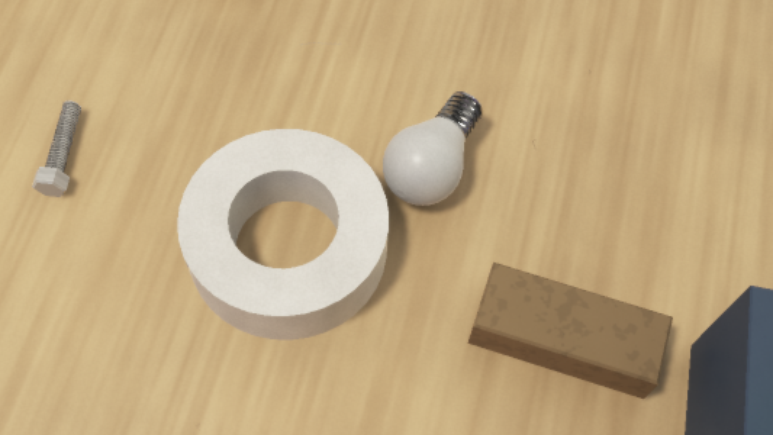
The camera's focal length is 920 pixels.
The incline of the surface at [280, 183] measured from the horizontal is 90°.
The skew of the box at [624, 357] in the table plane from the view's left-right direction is 18°.
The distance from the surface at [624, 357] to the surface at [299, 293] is 9 cm.
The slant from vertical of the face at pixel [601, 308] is 90°.
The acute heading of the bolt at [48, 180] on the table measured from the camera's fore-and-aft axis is 2°.
